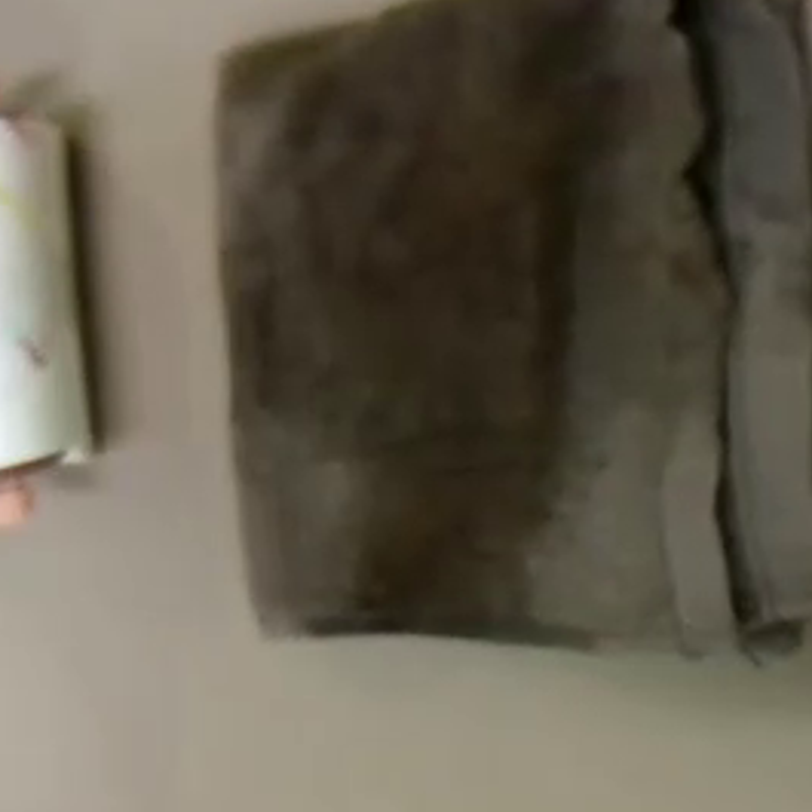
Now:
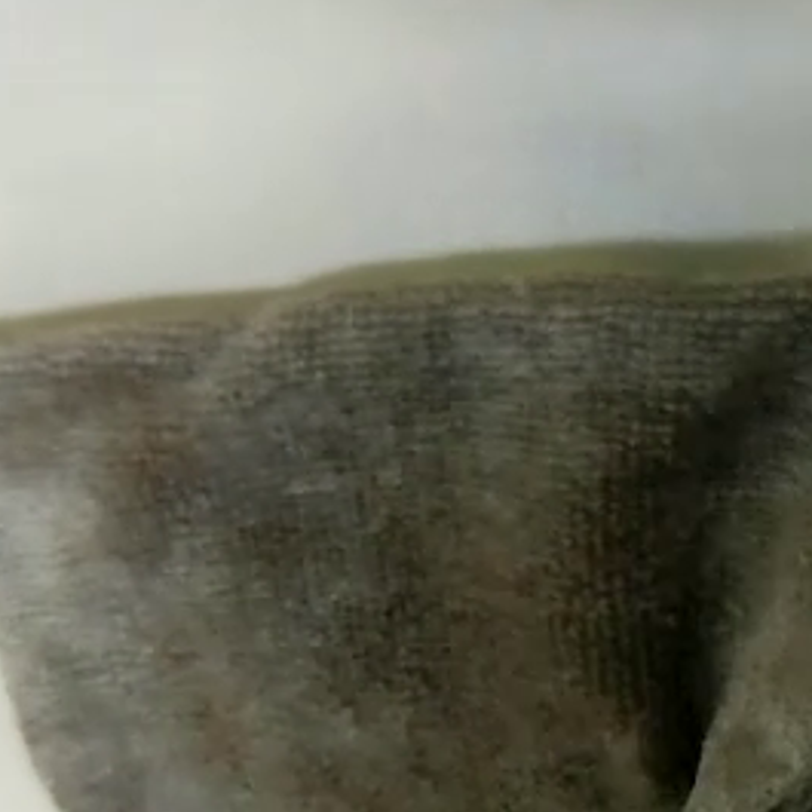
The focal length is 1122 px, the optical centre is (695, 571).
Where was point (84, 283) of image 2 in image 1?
[313, 19]
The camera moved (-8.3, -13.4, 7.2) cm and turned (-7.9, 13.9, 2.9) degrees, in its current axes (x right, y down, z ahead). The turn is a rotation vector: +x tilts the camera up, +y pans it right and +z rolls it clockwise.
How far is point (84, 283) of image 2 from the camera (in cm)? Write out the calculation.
In image 1: (313, 19)
Lens distortion: too large to triangulate
Depth ≈ 13.8 cm
